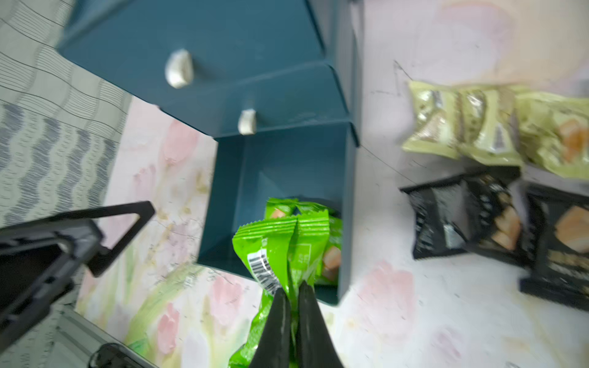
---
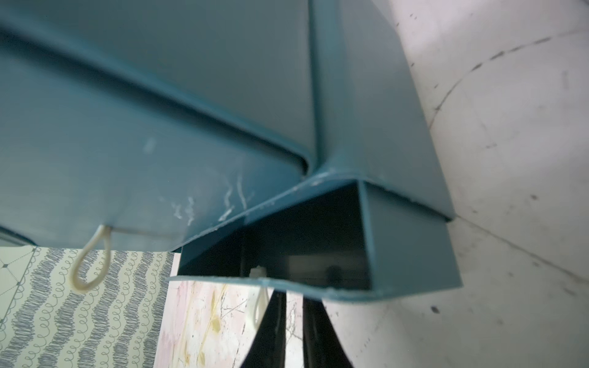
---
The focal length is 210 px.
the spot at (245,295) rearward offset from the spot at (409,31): 0.089 m.
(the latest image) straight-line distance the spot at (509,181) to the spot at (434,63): 0.063 m.
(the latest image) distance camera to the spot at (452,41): 0.099 m.
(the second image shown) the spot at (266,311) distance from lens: 0.077 m.
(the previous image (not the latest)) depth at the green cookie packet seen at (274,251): 0.098 m.
